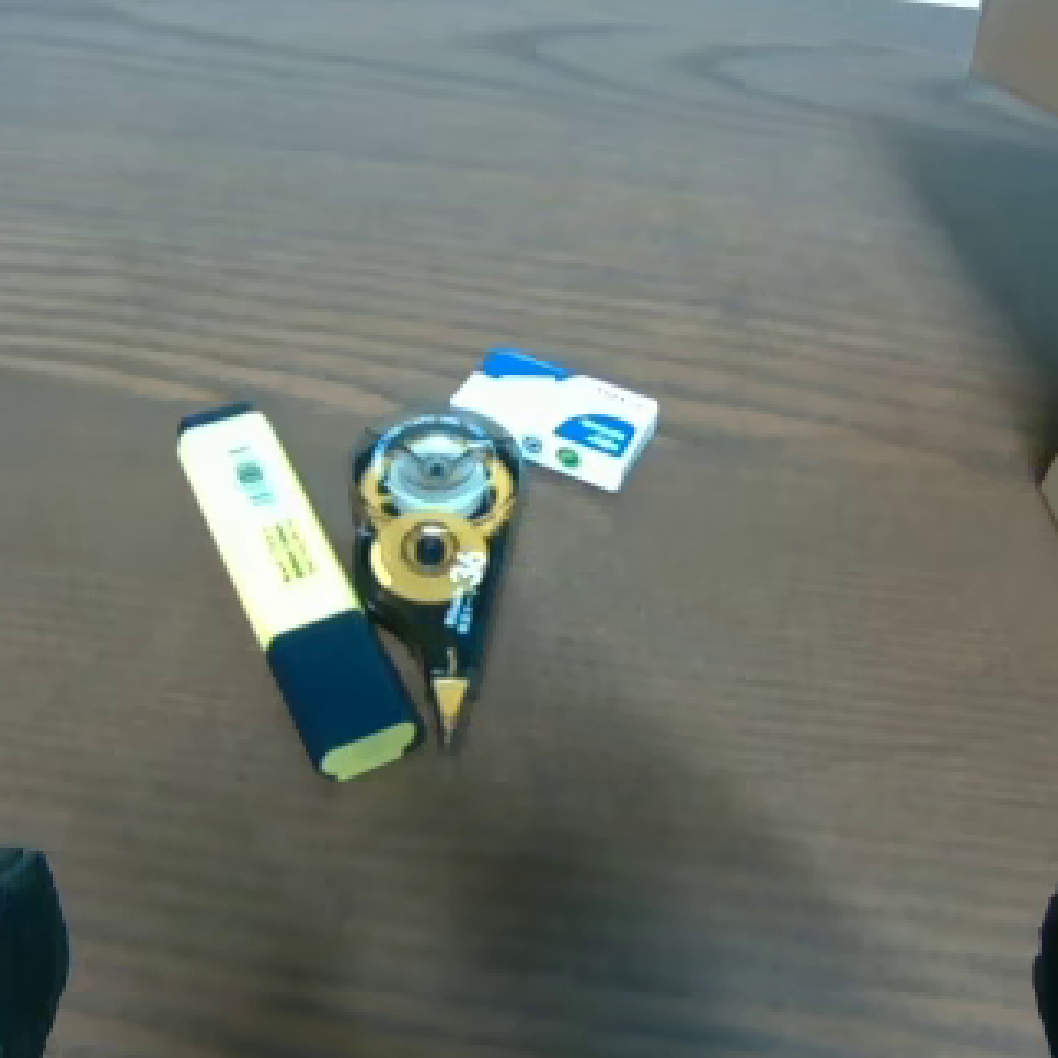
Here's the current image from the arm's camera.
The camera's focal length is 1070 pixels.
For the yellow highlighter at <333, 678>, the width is 2.3cm.
